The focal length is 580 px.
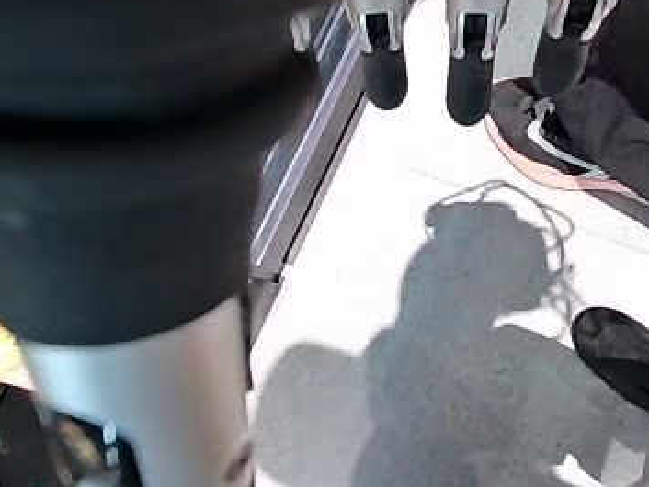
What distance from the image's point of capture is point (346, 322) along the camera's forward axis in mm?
668

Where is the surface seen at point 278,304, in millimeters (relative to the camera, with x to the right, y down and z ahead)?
(-52, 71, 689)

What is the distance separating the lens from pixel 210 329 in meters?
0.06

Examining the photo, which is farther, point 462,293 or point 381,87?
point 462,293

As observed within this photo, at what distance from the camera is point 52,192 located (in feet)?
0.17

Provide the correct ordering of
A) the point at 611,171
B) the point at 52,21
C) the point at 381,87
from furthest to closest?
the point at 611,171 → the point at 381,87 → the point at 52,21

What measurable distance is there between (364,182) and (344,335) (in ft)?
0.59

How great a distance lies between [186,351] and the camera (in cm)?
6.3

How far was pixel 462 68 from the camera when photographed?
170 mm

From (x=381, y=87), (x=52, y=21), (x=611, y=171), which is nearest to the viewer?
(x=52, y=21)

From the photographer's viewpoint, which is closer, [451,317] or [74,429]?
[74,429]

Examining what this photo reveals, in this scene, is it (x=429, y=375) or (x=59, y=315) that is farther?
(x=429, y=375)

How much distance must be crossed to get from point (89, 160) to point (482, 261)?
0.63 metres

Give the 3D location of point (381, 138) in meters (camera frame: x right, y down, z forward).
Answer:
(0.069, -0.126, 0.692)

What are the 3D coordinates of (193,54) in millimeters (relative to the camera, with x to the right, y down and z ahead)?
(-11, -16, 50)

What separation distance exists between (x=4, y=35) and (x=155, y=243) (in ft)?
0.07

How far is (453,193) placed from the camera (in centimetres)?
66.4

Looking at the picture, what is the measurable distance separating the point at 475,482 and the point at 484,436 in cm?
4.8

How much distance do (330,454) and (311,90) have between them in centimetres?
63.4

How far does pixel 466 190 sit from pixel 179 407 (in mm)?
629

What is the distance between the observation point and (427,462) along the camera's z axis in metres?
0.62

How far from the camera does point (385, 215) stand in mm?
677

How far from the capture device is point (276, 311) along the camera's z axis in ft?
2.26
